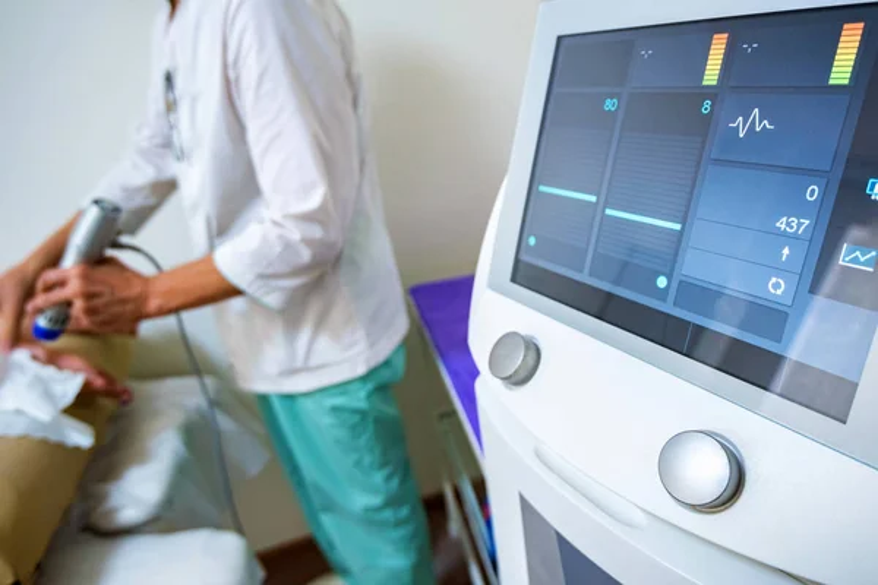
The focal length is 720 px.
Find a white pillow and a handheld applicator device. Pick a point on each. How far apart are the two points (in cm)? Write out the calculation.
White pillow: pixel (169, 459), depth: about 110.1 cm
Handheld applicator device: pixel (79, 253), depth: about 102.6 cm
Difference in the image plane: about 32.7 cm
Depth difference = 110.1 - 102.6 = 7.5 cm
Total distance = sqrt(difference in the image plane^2 + depth difference^2) = sqrt(32.7^2 + 7.5^2) = 33.5 cm
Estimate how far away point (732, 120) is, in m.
0.536
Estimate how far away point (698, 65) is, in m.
0.553
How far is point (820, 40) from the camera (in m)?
0.500
